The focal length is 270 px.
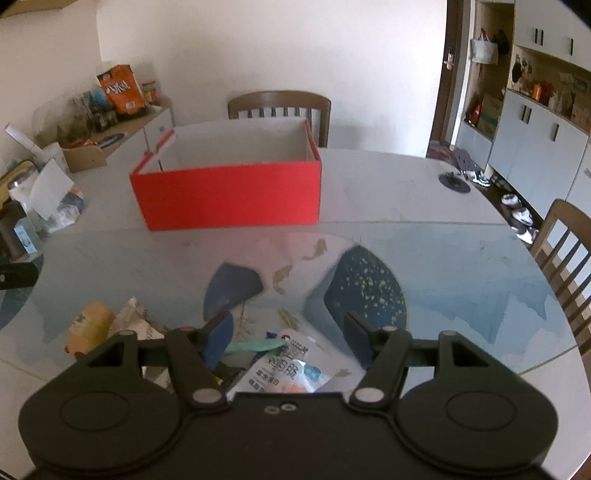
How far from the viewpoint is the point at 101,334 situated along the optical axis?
0.797 ft

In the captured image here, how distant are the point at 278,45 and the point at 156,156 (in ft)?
2.925

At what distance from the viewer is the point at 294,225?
0.421 metres

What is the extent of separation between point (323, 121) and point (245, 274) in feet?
3.229

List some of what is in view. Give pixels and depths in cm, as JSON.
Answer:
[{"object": "white pouch", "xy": [286, 371], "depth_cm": 22.9}]

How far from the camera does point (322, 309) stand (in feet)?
1.021

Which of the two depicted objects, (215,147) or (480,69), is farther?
(480,69)

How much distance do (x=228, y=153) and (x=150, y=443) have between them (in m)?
0.560

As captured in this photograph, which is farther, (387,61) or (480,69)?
(480,69)

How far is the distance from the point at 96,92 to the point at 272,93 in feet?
2.670

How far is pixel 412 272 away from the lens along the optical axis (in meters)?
0.349

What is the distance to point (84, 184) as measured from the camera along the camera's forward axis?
0.571m

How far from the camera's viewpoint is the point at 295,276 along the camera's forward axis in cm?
34.8

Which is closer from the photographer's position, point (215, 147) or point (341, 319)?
point (341, 319)

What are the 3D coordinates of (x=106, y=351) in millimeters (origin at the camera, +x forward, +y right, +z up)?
(71, -60, -32)

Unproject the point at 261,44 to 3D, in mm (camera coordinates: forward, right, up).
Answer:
(921, -122, 885)

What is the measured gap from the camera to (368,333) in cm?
10.0

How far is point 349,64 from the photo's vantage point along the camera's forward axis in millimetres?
981
